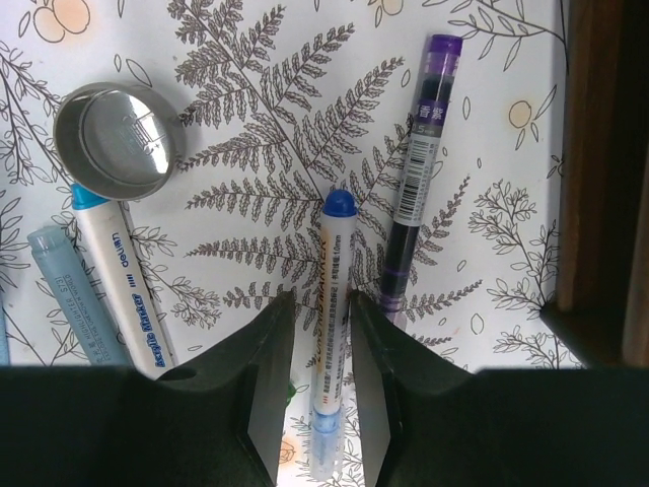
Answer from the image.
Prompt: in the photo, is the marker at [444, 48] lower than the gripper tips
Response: No

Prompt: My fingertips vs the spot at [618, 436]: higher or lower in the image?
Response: Higher

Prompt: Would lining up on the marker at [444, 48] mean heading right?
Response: Yes

